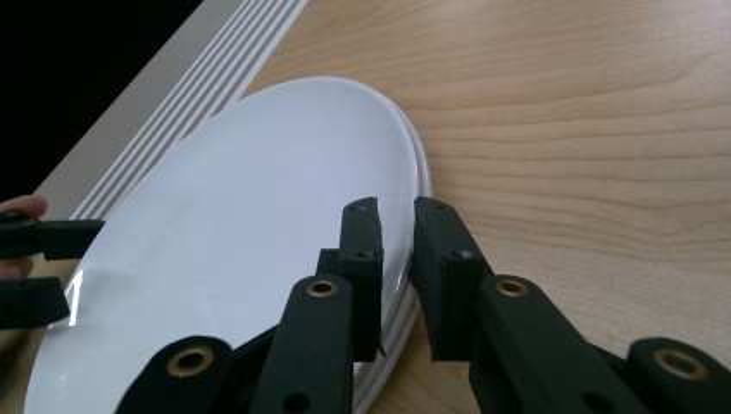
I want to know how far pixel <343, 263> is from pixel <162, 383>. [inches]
1.4 inches.
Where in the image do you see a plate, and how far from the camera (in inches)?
<214, 240>, 8.2 inches
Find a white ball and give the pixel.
No white ball in view.
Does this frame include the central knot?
No.
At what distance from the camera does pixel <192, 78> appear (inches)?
15.7 inches.
